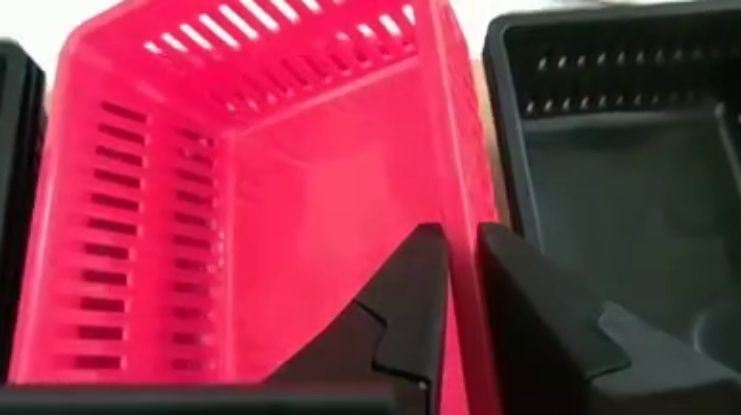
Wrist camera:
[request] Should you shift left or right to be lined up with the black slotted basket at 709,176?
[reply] Confirmed: right.
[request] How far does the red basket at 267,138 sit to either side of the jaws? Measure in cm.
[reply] From here, 7 centimetres left.
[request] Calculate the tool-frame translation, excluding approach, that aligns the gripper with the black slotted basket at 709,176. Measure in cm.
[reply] It's 10 centimetres right and 4 centimetres down in the gripper's frame.
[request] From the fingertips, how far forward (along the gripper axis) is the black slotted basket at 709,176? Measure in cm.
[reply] Still 14 centimetres.
